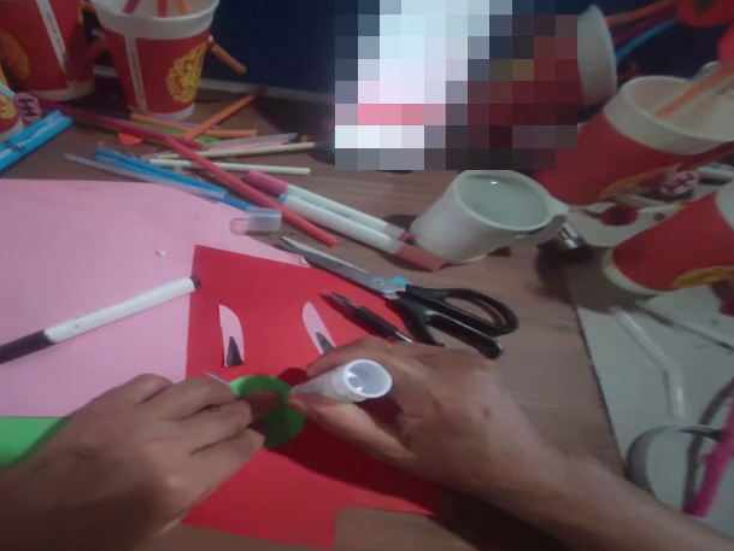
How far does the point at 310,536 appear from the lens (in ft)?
0.53

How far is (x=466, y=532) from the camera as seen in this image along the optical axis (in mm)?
210

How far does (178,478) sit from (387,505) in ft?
0.41

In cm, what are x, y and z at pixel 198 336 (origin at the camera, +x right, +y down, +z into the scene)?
(-9.4, 4.4, 20.4)

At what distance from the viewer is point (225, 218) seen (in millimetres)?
268

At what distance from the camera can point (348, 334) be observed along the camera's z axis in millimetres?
247

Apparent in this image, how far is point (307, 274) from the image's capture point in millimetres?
264

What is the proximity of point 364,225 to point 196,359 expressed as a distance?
0.572 ft

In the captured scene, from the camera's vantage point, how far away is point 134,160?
0.868 ft

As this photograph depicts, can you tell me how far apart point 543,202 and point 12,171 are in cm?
35.3

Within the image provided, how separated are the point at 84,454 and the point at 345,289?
20.0cm

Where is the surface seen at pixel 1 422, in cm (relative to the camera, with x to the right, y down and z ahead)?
(-17.7, 9.4, 12.8)

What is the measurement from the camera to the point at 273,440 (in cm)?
18.7

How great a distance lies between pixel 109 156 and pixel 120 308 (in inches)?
6.50

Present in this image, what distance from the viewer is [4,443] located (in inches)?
4.85

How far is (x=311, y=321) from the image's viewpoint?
241mm

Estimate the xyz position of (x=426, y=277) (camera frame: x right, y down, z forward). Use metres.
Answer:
(0.037, 0.004, 0.304)

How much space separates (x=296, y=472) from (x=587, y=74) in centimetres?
37.2
